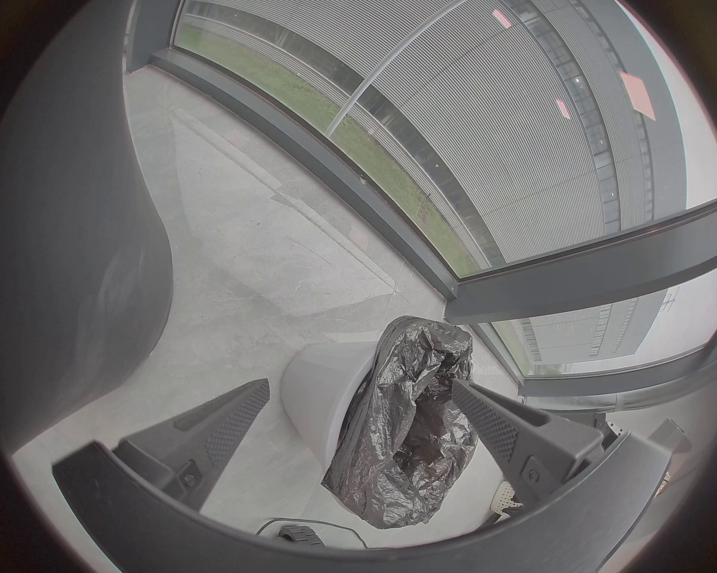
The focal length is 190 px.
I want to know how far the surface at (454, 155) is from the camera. 37.7 cm
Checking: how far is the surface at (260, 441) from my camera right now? 27.5 cm
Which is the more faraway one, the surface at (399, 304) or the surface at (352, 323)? The surface at (399, 304)
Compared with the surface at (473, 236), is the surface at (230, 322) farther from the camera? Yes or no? No
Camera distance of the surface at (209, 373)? 25.8 cm
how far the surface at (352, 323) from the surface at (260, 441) 31.2 cm
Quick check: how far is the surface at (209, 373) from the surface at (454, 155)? 67.1 cm
